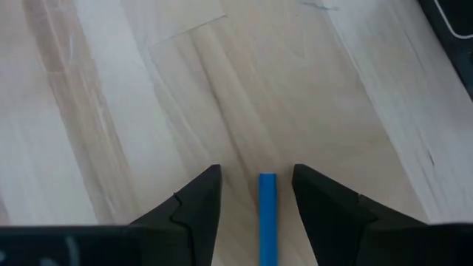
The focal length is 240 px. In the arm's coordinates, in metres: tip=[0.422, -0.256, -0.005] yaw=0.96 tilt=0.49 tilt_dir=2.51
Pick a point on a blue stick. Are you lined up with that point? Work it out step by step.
Blue stick: pixel (267, 217)
Where the gripper would land: (260, 176)
Offset right in the image: about 0.002 m
Offset up in the image: about -0.017 m
Image right, in the arm's axes = (cos(yaw), sin(yaw)) = (cos(0.96), sin(0.96)) = (0.574, 0.819)
Image up, in the arm's axes = (-sin(yaw), cos(yaw)) = (-0.819, 0.574)
Move = offset right * image right + offset up * image up = 0.002 * (0.574, 0.819) + (-0.017) * (-0.819, 0.574) = (0.015, -0.008) m
Goal = tip + move = (0.422, -0.256) + (0.015, -0.008) = (0.437, -0.264) m
Length of the move = sqrt(0.015^2 + (-0.008)^2) = 0.017 m
Lined up (within 0.02 m)? 0.017 < 0.02, so yes
